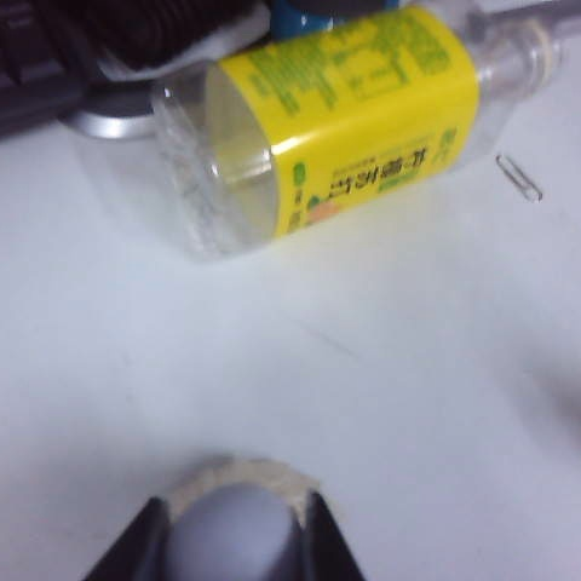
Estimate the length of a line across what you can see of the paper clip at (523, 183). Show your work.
Real size ≈ 2.9 cm
Opposite edges: (496, 155), (541, 202)
Apparent size = √((541 − 496)² + (202 − 155)²) = 65 px
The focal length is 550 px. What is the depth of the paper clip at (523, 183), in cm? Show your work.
Depth = focal length × real size / apparent size = 550 × 2.9 / 65 = 24.5 cm
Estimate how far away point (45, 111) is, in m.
0.215
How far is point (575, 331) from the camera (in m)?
0.213
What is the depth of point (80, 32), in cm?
22.9
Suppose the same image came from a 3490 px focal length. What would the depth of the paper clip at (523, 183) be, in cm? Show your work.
Depth = focal length × real size / apparent size = 3490 × 2.9 / 65 = 155.7 cm
